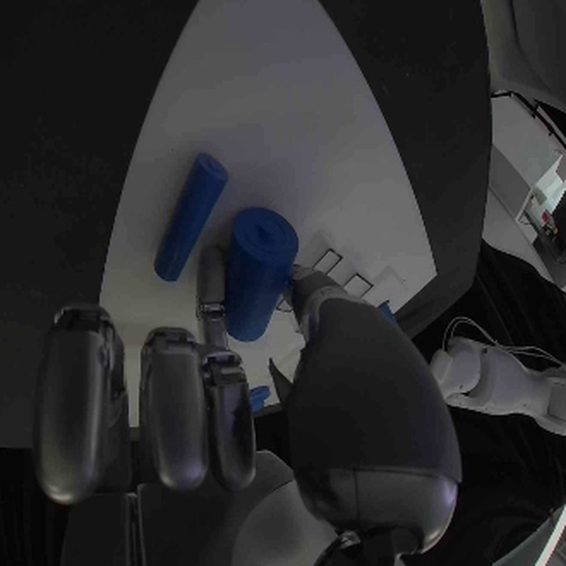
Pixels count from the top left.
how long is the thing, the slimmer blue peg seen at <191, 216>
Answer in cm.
I'd say 5 cm.
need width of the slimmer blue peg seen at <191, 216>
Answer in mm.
Just about 14 mm.
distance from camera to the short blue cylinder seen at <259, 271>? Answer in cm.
I'd estimate 10 cm.
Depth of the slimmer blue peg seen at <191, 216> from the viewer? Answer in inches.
About 3 in.
